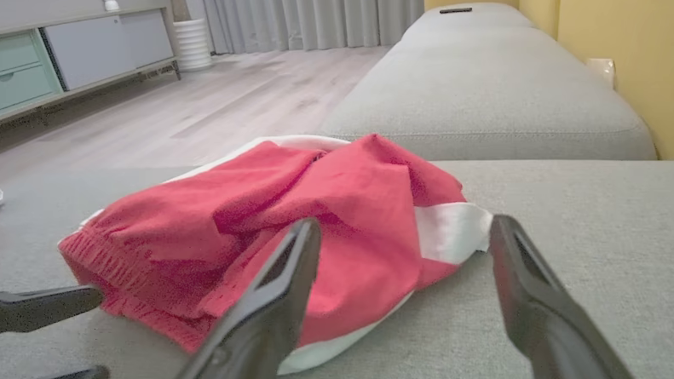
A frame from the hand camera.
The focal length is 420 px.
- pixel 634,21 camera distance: 0.72 metres
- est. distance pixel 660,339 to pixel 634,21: 0.77 metres
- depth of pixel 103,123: 2.39 metres
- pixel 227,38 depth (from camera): 4.27 metres
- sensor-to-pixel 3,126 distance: 2.51 metres
